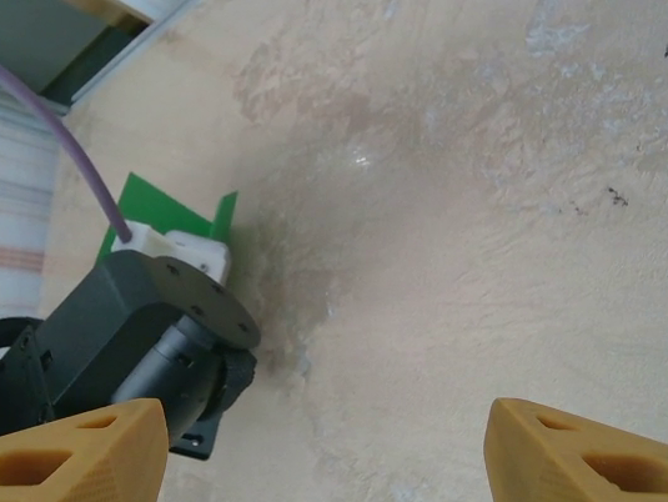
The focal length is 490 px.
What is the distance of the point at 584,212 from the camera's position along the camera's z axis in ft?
0.790

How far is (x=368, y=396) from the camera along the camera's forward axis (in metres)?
0.304

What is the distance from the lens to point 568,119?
253 millimetres

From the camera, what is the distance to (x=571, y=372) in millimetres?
233

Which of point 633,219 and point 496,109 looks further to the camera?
point 496,109

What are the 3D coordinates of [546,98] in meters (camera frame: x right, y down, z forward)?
(0.113, -0.082, 0.263)

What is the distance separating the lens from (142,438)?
84mm

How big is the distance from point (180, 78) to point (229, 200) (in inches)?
8.36

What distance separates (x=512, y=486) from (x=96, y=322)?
0.146 m

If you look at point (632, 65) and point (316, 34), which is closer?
point (632, 65)

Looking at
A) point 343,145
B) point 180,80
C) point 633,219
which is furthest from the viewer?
point 180,80

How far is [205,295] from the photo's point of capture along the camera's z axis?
0.676ft

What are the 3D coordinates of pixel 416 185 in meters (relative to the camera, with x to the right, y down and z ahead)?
(0.051, -0.041, 0.308)

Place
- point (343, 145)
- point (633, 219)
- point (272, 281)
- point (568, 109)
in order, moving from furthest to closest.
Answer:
point (272, 281) > point (343, 145) > point (568, 109) > point (633, 219)

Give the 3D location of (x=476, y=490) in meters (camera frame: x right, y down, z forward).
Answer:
(0.072, 0.122, 0.252)

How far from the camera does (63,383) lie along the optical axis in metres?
0.170

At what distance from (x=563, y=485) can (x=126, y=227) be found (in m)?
0.255

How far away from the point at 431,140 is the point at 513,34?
0.075 m

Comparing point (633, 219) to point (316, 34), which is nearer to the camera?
point (633, 219)

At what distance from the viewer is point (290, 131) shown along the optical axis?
15.65 inches

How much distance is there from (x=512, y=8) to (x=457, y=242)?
141 millimetres

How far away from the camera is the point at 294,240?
1.220ft

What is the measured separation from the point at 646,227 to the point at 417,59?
0.177m
